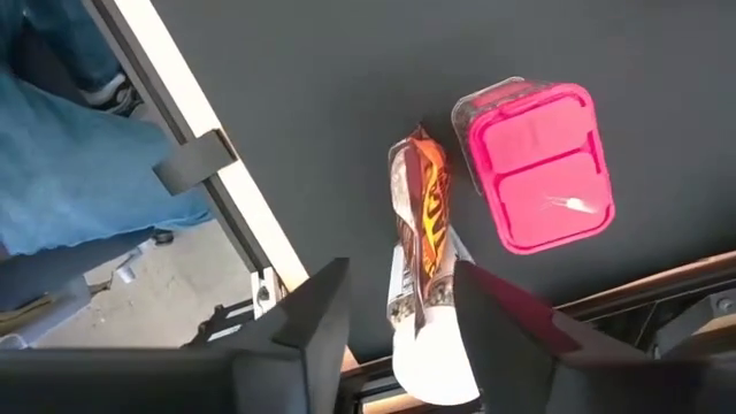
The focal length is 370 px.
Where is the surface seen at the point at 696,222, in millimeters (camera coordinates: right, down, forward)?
(202, 9, 228)

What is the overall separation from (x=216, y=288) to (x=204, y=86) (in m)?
1.141

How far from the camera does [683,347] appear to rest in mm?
234

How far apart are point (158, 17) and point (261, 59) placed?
66 millimetres

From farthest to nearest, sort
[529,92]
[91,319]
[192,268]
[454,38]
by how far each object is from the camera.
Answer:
[91,319] → [192,268] → [454,38] → [529,92]

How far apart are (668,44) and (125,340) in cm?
168.9

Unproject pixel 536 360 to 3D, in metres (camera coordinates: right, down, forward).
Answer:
(0.028, 0.025, 0.062)

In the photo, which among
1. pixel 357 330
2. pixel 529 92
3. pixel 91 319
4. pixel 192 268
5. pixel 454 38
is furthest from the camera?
pixel 91 319

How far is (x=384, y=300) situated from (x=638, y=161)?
0.185m

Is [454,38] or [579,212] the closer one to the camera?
[579,212]

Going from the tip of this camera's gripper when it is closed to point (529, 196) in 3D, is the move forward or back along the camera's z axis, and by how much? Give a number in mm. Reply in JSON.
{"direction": "forward", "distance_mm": 43}

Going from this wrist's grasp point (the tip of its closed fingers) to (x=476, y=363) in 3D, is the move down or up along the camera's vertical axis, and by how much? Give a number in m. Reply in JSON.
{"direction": "down", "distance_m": 0.019}

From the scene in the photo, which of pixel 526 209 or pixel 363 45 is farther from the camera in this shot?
pixel 363 45

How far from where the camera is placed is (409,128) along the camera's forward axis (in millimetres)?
229

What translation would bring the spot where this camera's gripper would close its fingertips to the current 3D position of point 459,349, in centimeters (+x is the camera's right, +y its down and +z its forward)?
(2.8, 4.1, 4.9)

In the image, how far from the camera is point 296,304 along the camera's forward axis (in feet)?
0.247

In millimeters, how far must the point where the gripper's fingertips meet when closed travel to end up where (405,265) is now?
105

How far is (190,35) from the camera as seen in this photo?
223 millimetres

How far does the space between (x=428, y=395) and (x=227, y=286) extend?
119.5cm

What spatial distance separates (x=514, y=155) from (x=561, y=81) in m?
0.095

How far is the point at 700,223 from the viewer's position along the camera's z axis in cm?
22.8

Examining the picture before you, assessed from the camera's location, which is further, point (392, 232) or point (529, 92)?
point (392, 232)

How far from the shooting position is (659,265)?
240mm

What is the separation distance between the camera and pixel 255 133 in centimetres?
24.1

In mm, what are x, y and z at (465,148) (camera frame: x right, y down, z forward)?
(57, -35, 219)

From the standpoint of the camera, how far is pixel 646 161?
21.9 centimetres

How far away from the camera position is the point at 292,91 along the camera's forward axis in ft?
0.751
